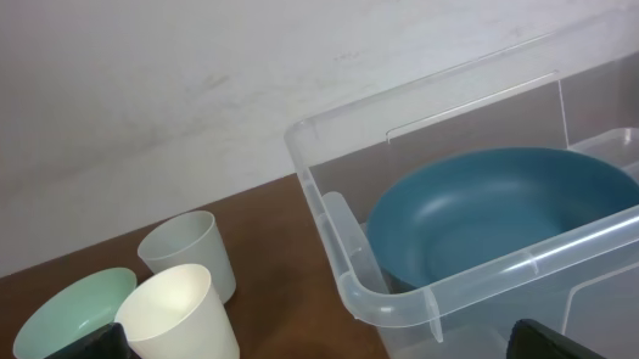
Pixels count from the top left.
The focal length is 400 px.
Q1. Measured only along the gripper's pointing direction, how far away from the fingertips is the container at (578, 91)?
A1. approximately 14.1 in

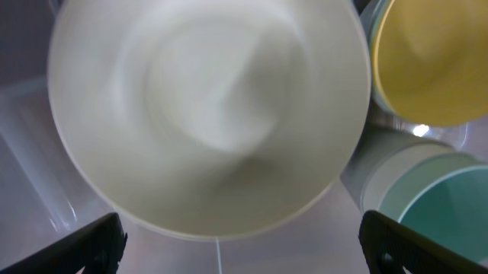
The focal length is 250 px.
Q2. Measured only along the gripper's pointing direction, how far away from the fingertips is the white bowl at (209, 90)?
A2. approximately 5.0 in

